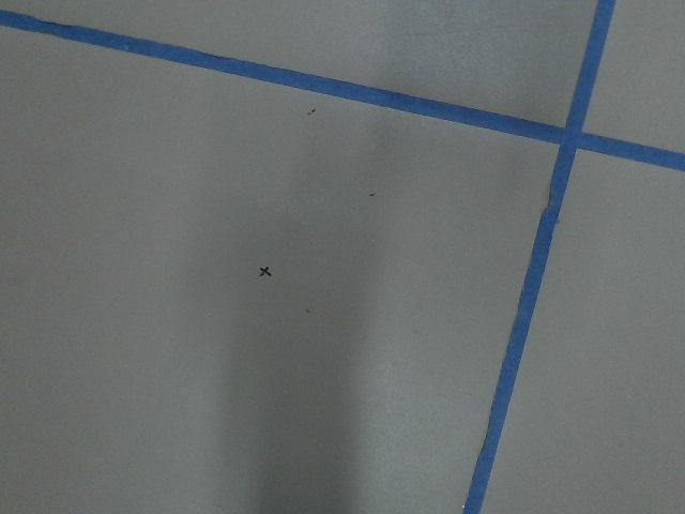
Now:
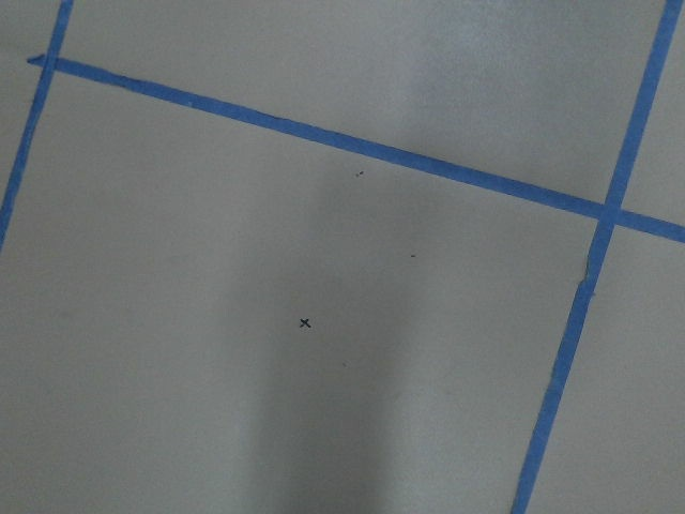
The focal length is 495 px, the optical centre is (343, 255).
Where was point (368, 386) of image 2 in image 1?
[334, 331]
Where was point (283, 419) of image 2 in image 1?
[250, 370]
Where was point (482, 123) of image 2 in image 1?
[436, 50]
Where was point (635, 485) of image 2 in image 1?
[605, 410]
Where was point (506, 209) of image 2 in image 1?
[465, 139]
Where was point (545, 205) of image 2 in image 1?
[504, 132]
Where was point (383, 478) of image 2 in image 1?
[355, 421]
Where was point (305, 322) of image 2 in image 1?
[265, 271]
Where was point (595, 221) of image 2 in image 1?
[557, 146]
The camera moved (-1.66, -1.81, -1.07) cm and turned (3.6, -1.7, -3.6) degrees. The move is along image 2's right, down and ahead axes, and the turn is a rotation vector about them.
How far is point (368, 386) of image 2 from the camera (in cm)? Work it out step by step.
Same point in image 1: (334, 331)
Lens distortion: small
With the camera's turn undone = (334, 331) rotated by (-3.6, 1.7, 3.6) degrees = (343, 363)
Parallax in x = 343 − 368 = -25 px
Pixels from centre = 343 − 343 = 0 px
Depth = (focal length × move right − pixels from centre × move ahead) / parallax = (495 × (-1.66) − 0 × (-1.07)) / (-25) = (-821.7 − 0) / (-25) = -821.7 / (-25) = 32.9 cm
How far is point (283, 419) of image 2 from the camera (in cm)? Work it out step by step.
Same point in image 1: (250, 370)
Lens distortion: small
With the camera's turn undone = (250, 370) rotated by (-3.6, 1.7, 3.6) degrees = (256, 397)
Parallax in x = 256 − 283 = -27 px
Pixels from centre = 256 − 343 = -87 px
Depth = (focal length × move right − pixels from centre × move ahead) / parallax = (495 × (-1.66) − (-87) × (-1.07)) / (-27) = (-821.7 − 93.09) / (-27) = -914.79 / (-27) = 33.9 cm
